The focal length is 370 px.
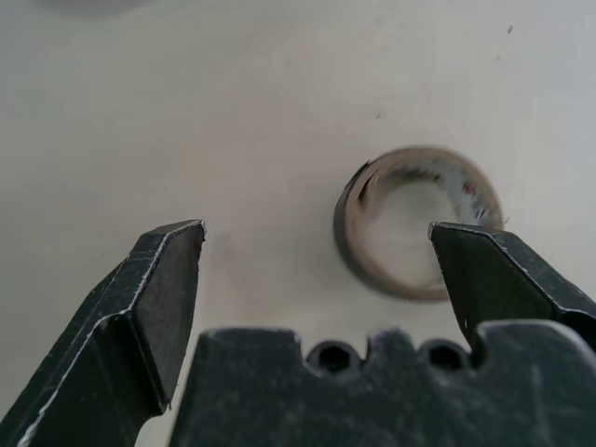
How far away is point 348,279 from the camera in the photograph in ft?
0.39

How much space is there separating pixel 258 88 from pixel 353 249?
66 millimetres

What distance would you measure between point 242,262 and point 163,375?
0.169 ft

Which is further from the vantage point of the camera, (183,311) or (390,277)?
(390,277)

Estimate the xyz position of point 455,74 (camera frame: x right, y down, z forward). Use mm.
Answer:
(61, -56, 140)

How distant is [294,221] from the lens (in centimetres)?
12.1

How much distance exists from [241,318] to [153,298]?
0.05 metres

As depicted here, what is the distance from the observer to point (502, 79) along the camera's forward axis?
0.14 metres

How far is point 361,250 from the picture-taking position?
0.363 feet

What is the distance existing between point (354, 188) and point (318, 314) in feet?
0.14

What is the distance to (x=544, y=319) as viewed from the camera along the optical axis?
0.06m

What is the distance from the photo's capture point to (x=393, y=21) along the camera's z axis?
5.59 inches

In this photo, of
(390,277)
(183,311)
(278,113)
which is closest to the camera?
(183,311)

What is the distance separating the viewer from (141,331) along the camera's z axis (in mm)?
61

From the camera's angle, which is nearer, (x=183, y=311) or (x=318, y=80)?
(x=183, y=311)

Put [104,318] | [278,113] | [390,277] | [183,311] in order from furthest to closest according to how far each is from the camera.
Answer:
[278,113], [390,277], [183,311], [104,318]

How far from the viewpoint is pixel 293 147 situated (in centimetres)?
12.7

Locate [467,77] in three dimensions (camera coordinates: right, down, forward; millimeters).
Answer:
(66, -55, 140)

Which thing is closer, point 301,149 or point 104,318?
point 104,318

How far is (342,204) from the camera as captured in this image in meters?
0.12

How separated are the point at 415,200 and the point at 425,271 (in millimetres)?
23

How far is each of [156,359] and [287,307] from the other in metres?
0.05

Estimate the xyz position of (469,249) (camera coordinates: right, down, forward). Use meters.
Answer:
(0.040, 0.006, 0.085)
